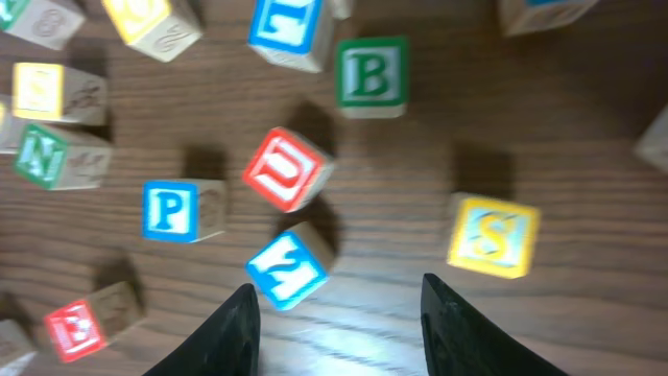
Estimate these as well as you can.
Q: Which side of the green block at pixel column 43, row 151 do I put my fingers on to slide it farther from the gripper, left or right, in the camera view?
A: right
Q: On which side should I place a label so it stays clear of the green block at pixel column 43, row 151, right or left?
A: right
